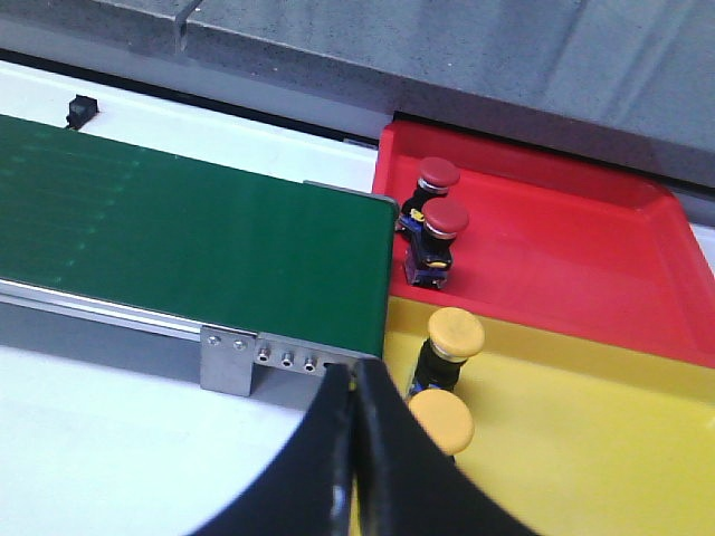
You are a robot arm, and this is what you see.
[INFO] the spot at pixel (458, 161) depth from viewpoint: 606 millimeters
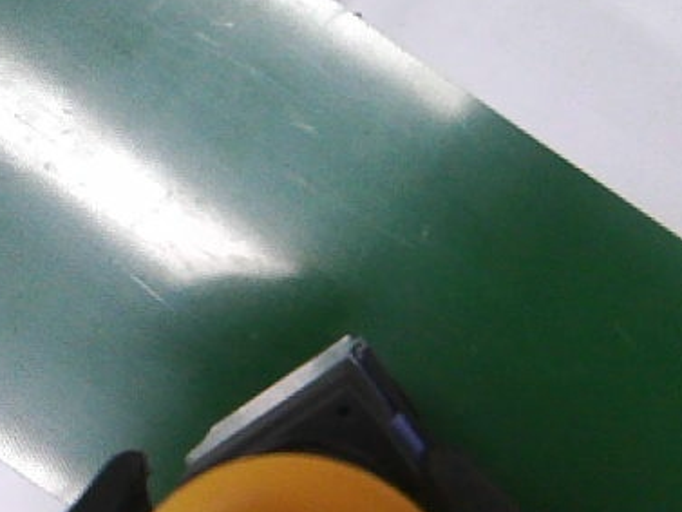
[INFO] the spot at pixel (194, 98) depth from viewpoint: 230 millimeters
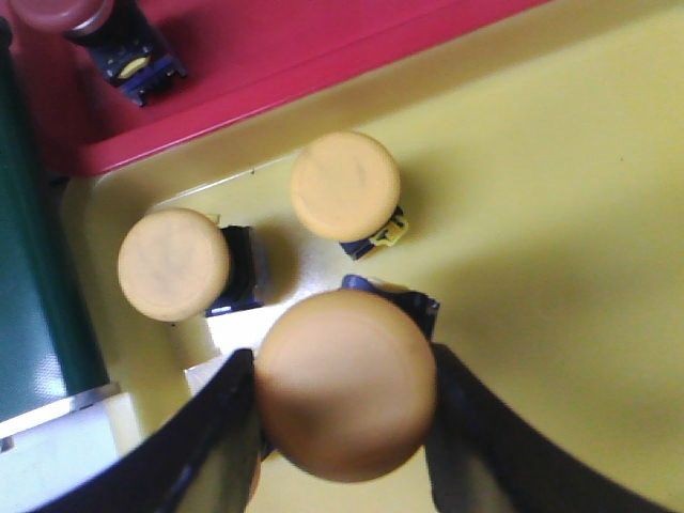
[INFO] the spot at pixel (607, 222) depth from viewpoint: 240 millimeters
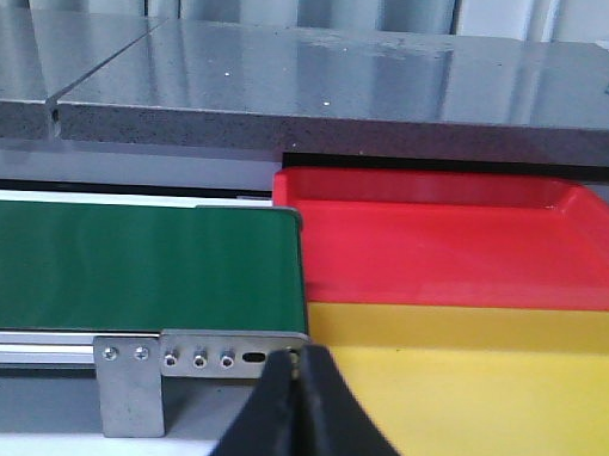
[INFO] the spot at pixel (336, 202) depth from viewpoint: 621 millimeters
